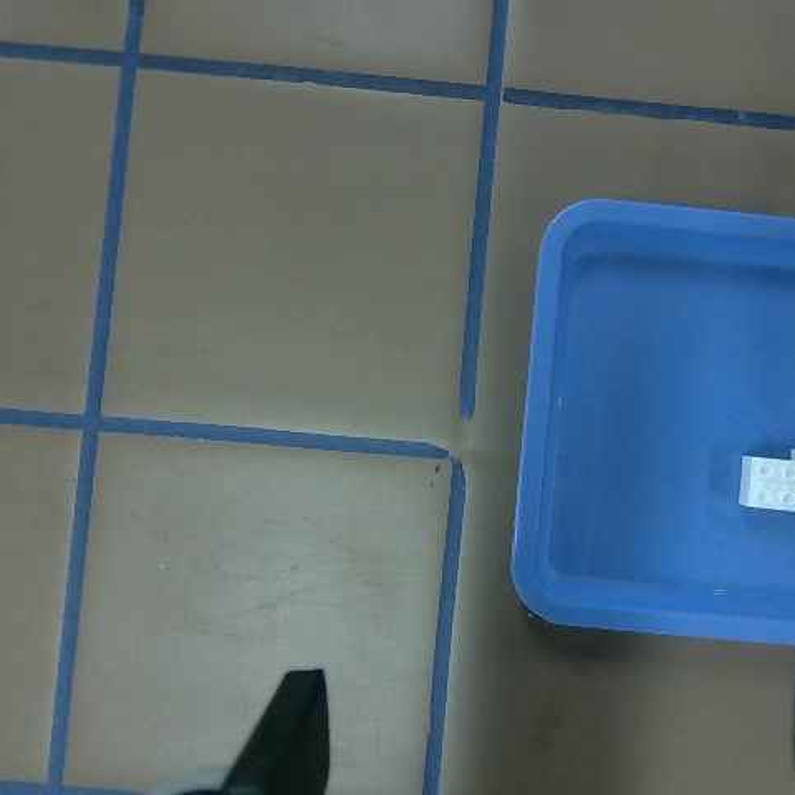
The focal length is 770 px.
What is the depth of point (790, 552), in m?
0.507
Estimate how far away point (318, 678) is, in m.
0.144
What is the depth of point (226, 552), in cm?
50.1
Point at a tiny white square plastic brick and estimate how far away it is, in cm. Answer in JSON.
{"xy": [769, 479], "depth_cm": 48.9}
